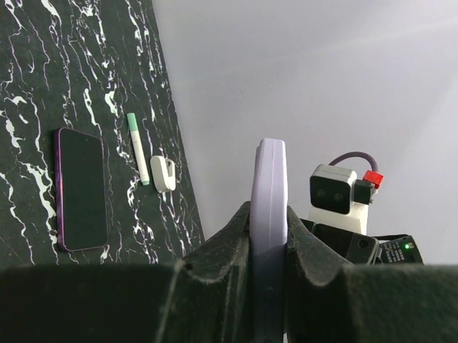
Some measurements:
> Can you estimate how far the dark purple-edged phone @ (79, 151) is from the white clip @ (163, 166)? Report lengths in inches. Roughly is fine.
~7in
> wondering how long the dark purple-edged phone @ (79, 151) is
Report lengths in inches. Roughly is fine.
~6in
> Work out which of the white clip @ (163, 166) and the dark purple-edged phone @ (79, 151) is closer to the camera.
the dark purple-edged phone
